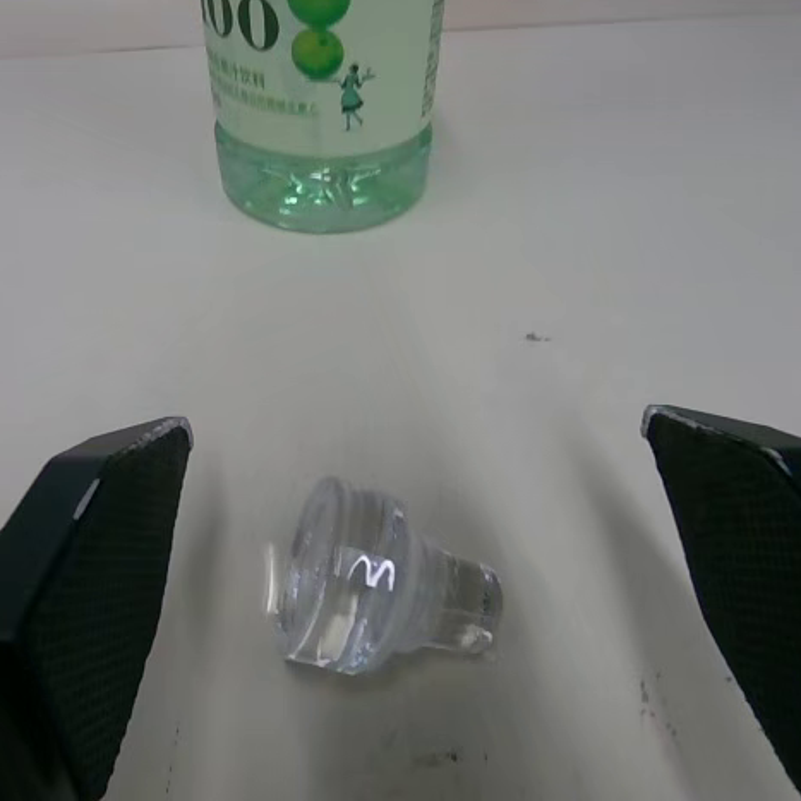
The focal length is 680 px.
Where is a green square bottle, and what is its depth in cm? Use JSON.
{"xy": [321, 62], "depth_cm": 15.3}
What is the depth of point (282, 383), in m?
0.15
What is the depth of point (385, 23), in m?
0.15
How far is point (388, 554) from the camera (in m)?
0.11
